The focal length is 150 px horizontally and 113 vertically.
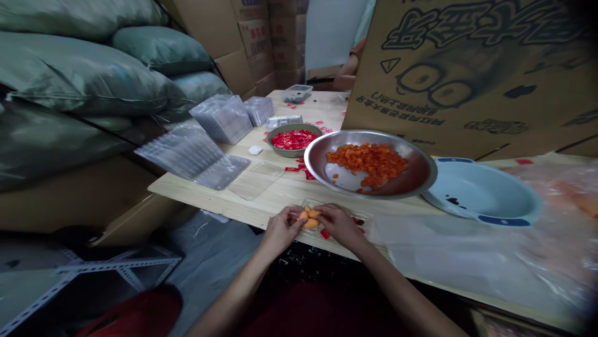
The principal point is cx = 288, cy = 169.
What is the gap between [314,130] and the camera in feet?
2.17

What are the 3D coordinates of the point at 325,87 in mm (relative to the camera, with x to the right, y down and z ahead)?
(417, -1235, 1670)

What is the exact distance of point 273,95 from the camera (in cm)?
109.2

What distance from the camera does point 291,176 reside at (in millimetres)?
552

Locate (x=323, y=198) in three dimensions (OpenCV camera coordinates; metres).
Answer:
(0.110, 0.122, 0.473)

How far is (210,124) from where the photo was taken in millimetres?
615

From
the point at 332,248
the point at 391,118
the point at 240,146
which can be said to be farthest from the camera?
the point at 240,146

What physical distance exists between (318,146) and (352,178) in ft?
0.63

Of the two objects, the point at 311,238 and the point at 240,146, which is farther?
the point at 240,146

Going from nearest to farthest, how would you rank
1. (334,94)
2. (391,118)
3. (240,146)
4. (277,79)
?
(391,118)
(240,146)
(334,94)
(277,79)

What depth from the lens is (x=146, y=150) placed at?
0.50m

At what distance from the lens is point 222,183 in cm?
55.4

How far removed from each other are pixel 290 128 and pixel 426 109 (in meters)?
0.47

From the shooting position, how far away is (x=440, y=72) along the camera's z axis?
1.116ft

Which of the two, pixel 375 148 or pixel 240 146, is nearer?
pixel 375 148

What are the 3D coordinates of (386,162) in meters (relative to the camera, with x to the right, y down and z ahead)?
(0.345, -0.035, 0.520)

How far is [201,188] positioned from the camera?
0.55 meters

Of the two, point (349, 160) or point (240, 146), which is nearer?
point (349, 160)

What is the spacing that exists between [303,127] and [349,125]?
0.20m

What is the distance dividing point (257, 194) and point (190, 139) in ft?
1.13

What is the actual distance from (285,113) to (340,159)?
572mm

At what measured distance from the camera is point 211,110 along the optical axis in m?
0.58

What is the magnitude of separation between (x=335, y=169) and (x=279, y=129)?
347mm
